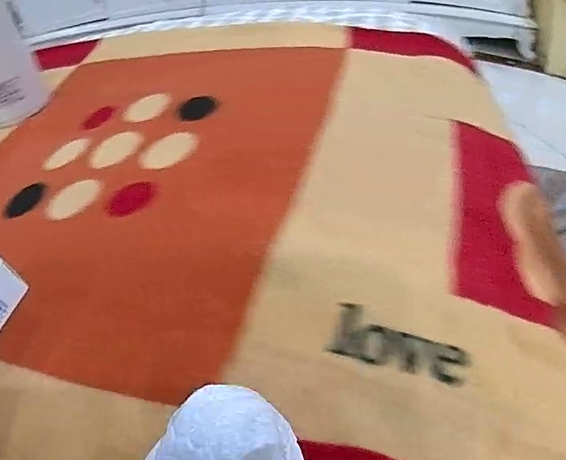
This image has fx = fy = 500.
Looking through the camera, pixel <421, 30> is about 43.2 cm away.
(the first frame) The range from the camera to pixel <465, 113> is 32.2 cm.
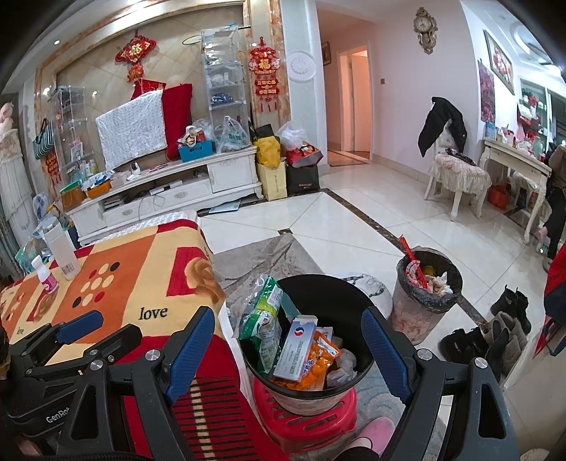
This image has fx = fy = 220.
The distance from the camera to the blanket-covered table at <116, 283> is 34.7 cm.
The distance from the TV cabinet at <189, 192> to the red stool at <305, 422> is 179.6 cm.
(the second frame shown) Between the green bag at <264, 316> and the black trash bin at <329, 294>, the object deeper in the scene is the black trash bin.
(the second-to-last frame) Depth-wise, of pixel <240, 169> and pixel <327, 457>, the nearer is pixel <327, 457>.
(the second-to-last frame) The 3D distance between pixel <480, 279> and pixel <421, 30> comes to 30.3 cm.
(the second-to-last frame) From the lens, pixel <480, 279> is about 21.8 cm away.
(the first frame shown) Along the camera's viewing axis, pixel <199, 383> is 18.7 cm out.
